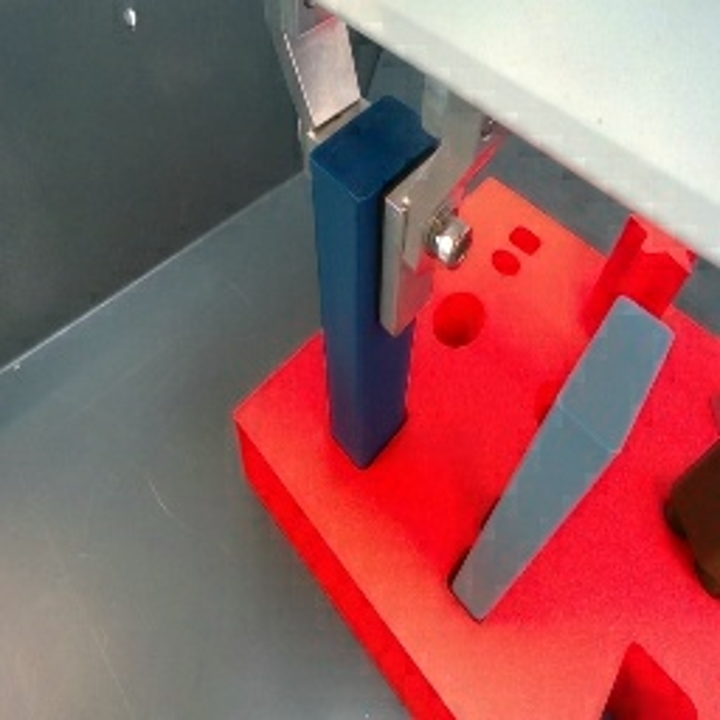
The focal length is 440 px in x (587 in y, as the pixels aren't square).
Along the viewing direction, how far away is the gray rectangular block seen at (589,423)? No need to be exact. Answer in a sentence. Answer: The camera is 98 millimetres from the gray rectangular block seen at (589,423).
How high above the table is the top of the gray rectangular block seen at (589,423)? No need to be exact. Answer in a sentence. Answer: It reaches 150 millimetres.
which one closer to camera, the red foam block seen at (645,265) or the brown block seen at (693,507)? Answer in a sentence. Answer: The brown block is in front.
